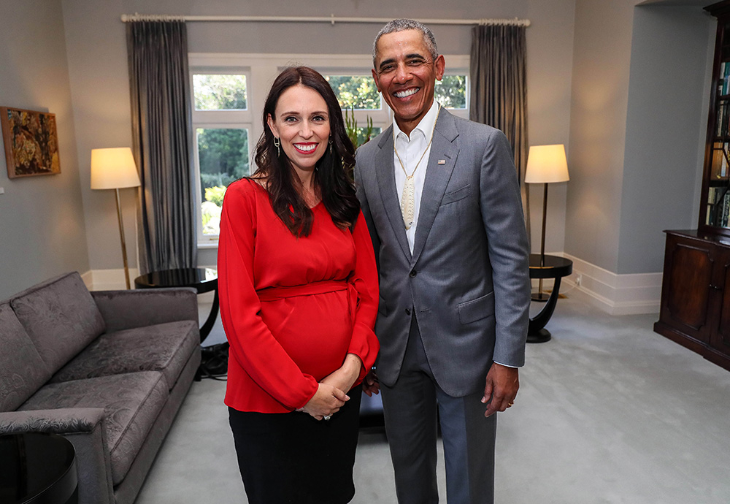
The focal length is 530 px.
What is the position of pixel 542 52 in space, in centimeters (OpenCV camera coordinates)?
(174, -196, 521)

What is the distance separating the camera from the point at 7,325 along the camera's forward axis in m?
2.19

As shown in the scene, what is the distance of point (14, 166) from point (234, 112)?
2011 millimetres

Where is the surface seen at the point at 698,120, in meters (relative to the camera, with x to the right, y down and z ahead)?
(2.80, -1.10, 4.44)

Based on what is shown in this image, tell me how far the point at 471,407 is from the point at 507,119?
4.21 m

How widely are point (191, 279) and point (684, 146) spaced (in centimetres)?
412

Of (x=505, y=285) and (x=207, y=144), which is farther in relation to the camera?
(x=207, y=144)

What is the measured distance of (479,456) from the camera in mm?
1490

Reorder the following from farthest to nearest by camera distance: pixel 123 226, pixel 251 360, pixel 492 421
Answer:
pixel 123 226
pixel 492 421
pixel 251 360

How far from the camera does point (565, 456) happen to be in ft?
7.91

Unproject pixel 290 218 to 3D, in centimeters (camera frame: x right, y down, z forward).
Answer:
(-18, -8, 125)

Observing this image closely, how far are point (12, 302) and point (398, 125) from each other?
197 centimetres

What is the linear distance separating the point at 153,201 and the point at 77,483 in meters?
3.76

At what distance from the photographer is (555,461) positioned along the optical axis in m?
2.37

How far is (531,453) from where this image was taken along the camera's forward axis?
8.01 ft

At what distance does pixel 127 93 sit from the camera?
486 centimetres

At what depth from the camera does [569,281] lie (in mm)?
5406

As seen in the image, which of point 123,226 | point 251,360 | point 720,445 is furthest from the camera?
point 123,226

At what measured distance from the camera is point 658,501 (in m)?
2.08

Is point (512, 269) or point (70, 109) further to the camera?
point (70, 109)

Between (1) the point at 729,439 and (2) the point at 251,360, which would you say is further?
(1) the point at 729,439

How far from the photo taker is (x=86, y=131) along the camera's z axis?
4863mm

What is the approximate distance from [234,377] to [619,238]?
13.6 ft
